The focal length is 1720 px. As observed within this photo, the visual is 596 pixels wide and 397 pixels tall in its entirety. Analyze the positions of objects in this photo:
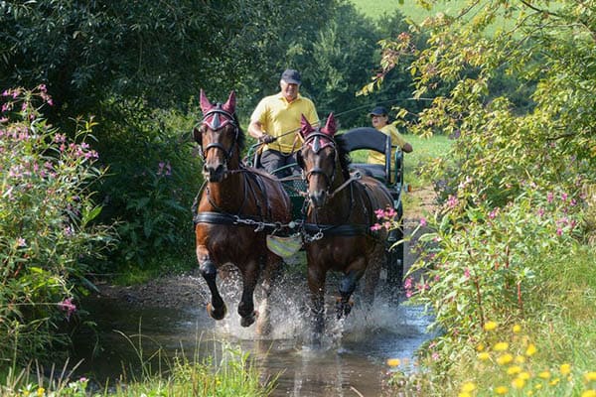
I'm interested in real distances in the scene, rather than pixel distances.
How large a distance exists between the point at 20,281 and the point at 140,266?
10.1 meters

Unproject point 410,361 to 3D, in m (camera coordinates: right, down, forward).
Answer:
(1.01, 1.47, 15.49)

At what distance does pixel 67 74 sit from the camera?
23.6 m

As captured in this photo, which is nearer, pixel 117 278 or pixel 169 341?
pixel 169 341

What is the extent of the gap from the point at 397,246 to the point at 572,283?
20.9 ft

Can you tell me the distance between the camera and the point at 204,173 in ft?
49.8

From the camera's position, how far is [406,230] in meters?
31.0

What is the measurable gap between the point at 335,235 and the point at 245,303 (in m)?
1.10

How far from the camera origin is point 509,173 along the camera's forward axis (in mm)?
19714

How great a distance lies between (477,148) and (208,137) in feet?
12.8

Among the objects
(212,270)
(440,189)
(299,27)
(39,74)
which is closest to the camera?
(212,270)

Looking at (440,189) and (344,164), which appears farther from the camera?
(440,189)

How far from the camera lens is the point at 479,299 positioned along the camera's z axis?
39.9 feet

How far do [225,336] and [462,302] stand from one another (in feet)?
18.5

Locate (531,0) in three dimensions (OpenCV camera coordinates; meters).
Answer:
(2.38, -2.02, 17.55)

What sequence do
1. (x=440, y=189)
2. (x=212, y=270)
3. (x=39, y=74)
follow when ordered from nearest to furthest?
(x=212, y=270), (x=39, y=74), (x=440, y=189)

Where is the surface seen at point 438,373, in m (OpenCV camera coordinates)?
(1.00, 1.25, 12.31)

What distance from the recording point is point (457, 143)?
18197 millimetres

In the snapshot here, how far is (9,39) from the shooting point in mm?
21932

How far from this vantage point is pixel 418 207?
3541 centimetres

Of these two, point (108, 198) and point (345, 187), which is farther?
point (108, 198)

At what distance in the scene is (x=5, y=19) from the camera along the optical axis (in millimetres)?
21455

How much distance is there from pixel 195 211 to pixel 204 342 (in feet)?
4.26
